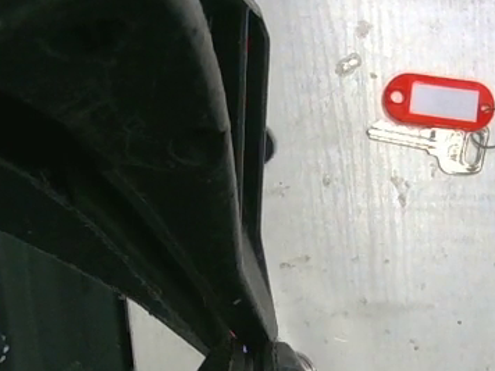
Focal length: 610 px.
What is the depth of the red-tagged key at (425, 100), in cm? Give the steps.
Real size ≈ 4.9 cm
Endpoints: (384, 95), (494, 109)
Size in pixels = sqrt((494 - 384)^2 + (109 - 95)^2) = 111 px
Depth = focal length * real size / size in pixels = 610 * 4.9 / 111 = 26.9 cm
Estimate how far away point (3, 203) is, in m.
0.090
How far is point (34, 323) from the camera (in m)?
0.277
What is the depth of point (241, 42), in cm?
11.9
